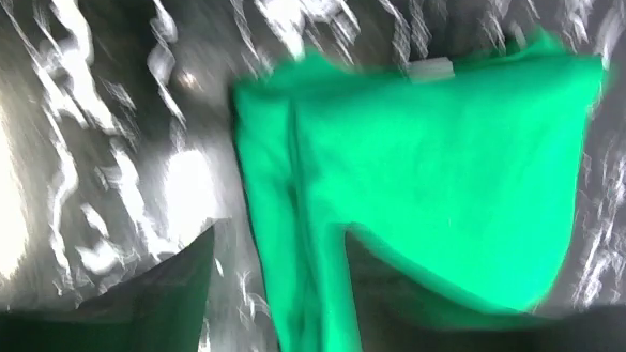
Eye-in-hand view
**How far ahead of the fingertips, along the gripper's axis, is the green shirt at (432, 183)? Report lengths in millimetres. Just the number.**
65

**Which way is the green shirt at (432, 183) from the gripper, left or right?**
right

